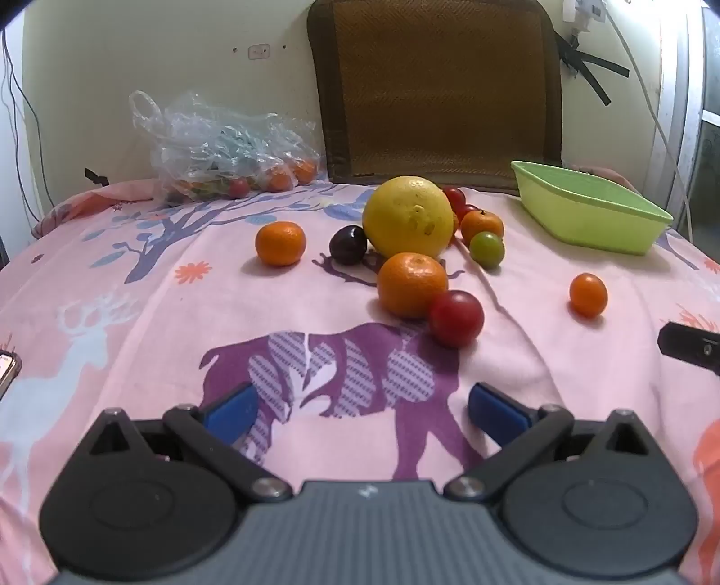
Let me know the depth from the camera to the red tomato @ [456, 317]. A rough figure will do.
about 16 cm
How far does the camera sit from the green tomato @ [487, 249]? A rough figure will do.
about 23 cm
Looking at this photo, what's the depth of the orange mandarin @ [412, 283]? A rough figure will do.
about 18 cm
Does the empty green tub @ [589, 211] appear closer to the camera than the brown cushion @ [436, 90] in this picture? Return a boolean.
true
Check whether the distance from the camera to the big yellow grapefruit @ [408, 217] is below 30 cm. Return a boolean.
true
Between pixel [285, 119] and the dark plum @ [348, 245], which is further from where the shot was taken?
pixel [285, 119]
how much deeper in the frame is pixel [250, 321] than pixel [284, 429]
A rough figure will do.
about 5 cm
